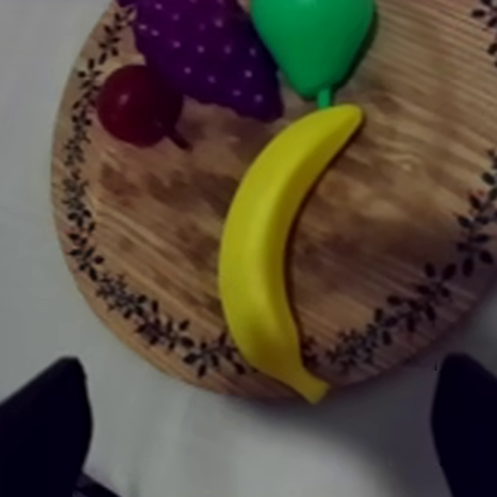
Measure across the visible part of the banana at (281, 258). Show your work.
Physical size ≈ 12.6 cm
Endpoints: (267, 374), (299, 120)
Size in the image = √((299 − 267)² + (374 − 120)²) = 256 px
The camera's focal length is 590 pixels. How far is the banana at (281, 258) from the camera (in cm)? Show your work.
Distance from the camera = focal length × physical size ÷ size in the image = 590 × 12.6 ÷ 256 = 29.0 cm
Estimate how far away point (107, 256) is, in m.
0.347
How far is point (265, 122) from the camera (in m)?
0.316
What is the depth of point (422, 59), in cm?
29.2
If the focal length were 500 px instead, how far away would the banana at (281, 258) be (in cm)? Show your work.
Distance from the camera = focal length × physical size ÷ size in the image = 500 × 12.6 ÷ 256 = 24.6 cm
